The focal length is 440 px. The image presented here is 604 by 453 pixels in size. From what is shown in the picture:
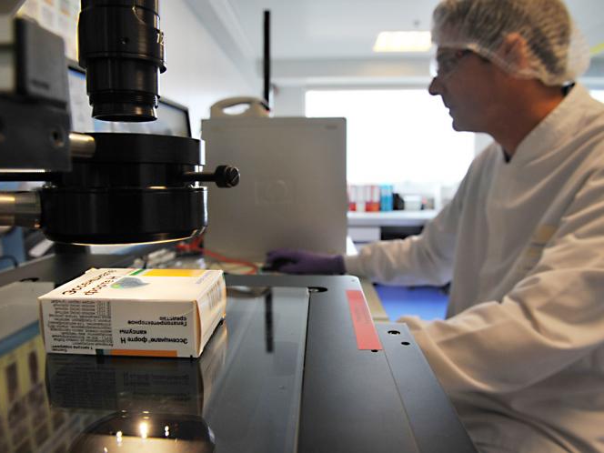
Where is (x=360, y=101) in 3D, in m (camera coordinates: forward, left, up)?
(4.81, -0.64, 1.36)

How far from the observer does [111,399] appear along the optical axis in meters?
0.33

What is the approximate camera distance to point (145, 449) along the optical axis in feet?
0.90

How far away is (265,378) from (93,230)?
0.60 ft

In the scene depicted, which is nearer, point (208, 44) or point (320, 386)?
point (320, 386)

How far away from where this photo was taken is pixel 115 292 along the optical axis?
40cm

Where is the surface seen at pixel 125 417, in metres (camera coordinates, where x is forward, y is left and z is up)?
(0.31, 0.13, -0.14)

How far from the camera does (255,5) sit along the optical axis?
2813 millimetres

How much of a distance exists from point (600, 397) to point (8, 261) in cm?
117

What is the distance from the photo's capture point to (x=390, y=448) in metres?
0.27

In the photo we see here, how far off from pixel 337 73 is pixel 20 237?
154 inches

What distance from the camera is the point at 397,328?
1.62ft

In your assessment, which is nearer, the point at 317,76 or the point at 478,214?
the point at 478,214

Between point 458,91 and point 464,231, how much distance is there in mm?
387

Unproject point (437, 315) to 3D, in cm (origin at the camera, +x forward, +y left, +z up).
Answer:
(317, -97, -63)

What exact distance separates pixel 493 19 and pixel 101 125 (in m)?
0.93

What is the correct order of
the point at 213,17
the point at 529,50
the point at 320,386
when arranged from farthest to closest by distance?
1. the point at 213,17
2. the point at 529,50
3. the point at 320,386

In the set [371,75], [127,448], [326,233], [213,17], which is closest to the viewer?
[127,448]

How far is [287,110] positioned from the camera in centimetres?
494

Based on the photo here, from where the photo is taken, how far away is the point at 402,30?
135 inches

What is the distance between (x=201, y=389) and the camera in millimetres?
353

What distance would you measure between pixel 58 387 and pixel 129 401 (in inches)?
2.6

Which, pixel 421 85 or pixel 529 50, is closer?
pixel 529 50
